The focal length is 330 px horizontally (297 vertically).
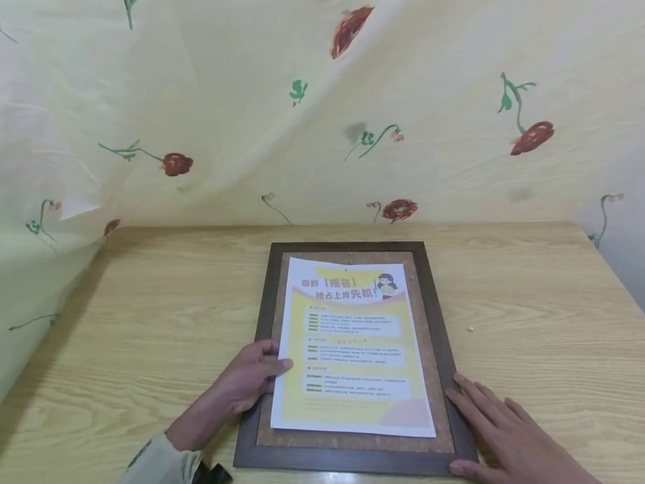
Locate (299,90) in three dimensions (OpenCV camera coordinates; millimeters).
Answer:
(-32, -237, 463)

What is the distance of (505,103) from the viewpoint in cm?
48.6

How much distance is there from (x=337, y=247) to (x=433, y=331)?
242 millimetres

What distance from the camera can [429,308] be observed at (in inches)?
21.77

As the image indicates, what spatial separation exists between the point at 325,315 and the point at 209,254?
28.9 centimetres

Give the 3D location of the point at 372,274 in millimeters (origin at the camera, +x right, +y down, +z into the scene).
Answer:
(91, 65, 605)

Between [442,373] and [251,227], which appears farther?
[251,227]

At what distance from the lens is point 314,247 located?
0.657 metres

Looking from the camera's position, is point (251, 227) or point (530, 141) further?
point (251, 227)

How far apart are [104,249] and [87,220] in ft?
0.472

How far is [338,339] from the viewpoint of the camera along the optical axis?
517 millimetres

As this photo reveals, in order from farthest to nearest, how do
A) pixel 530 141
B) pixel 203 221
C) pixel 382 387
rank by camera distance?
pixel 203 221 → pixel 530 141 → pixel 382 387

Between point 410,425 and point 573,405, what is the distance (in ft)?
0.752

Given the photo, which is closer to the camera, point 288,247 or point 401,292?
point 401,292

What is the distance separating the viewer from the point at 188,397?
1.592ft

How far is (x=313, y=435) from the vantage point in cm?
43.4

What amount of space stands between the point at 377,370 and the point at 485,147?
0.429 meters

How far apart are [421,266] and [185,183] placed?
1.560 ft

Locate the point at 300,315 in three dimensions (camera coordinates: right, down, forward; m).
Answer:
(-0.035, 0.133, 0.538)

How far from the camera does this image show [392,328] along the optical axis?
1.737 ft

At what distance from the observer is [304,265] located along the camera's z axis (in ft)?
1.984

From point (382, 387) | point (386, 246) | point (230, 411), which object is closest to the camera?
point (230, 411)

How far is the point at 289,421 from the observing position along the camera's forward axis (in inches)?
16.65
